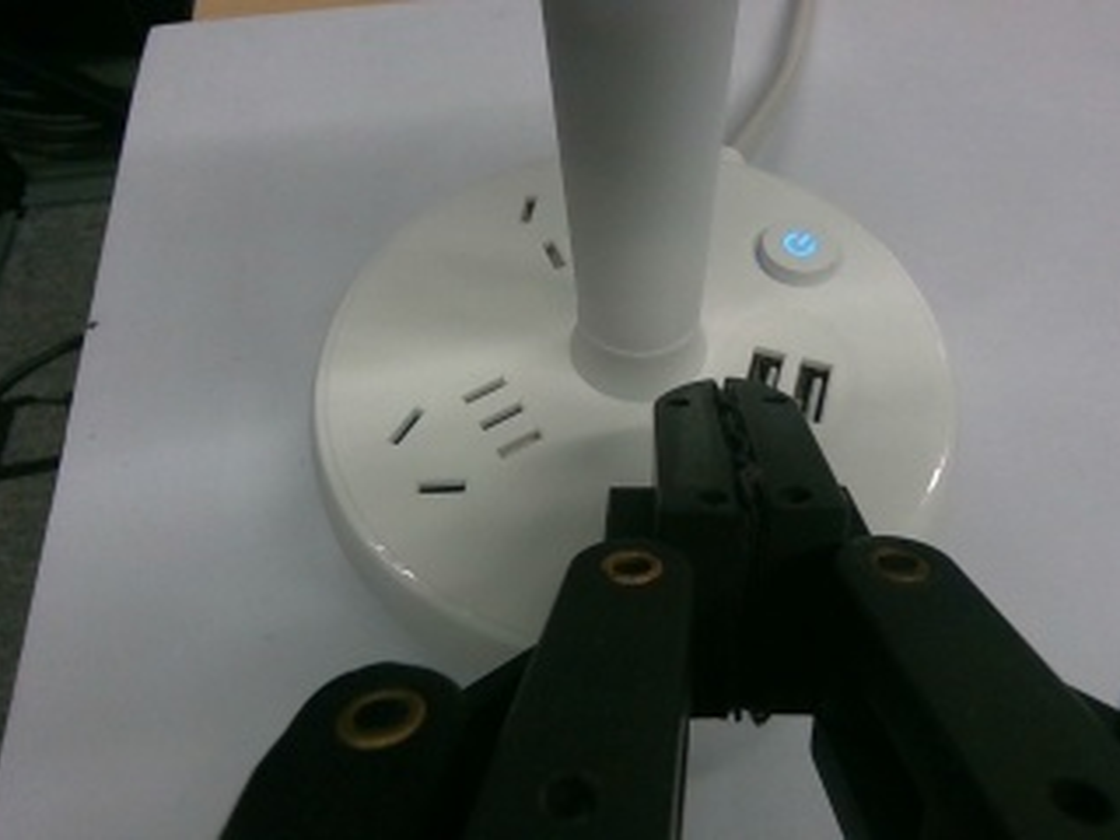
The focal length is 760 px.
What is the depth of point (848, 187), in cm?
21.1
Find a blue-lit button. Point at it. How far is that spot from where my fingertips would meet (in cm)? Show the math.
Where the fingertips would meet: at (712, 470), depth ~ 11.4 cm
Blue-lit button: at (799, 253), depth ~ 15.1 cm
Ahead = object depth - fingertip depth = 15.1 - 11.4 = 3.7 cm
Right of the fingertips ~ 2.1 cm
Down from the fingertips ~ -4.1 cm
Distance = sqrt(ahead**2 + right**2 + down**2) = sqrt(3.7**2 + 2.1**2 + (-4.1)**2) = 5.9 cm
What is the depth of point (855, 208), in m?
0.21
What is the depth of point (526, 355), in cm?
13.8
